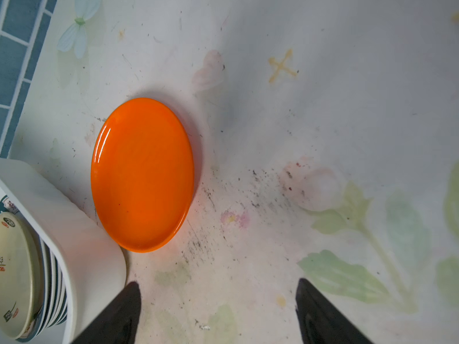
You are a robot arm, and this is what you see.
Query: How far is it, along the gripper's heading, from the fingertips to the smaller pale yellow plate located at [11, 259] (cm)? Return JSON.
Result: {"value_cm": 15.3}
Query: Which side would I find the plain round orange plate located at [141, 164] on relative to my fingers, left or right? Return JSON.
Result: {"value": "left"}
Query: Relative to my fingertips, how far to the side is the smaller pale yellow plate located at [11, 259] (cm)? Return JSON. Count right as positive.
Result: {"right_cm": -30.6}
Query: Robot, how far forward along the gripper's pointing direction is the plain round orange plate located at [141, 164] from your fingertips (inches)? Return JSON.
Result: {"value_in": 5.5}
